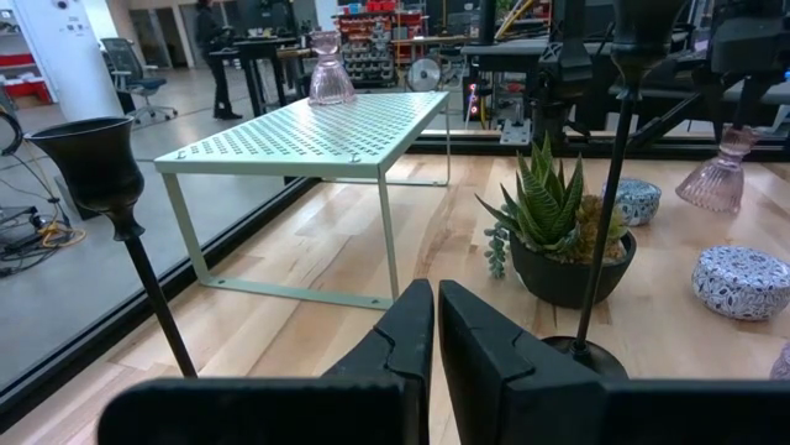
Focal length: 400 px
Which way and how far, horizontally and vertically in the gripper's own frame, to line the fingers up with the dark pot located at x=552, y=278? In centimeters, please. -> The alignment correction needed for the dark pot located at x=552, y=278 in gripper coordinates is 11.9 cm to the right and 10.2 cm down.
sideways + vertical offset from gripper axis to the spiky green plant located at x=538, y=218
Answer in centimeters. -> Move 10.8 cm to the right and 5.4 cm down.
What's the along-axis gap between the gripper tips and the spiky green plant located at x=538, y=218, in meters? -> 0.225 m from the fingertips.
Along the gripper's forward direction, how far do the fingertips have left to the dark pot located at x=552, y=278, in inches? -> About 8.1 in, forward only.
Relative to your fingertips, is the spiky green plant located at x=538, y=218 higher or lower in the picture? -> In the picture, the spiky green plant located at x=538, y=218 appears higher than the fingertips.
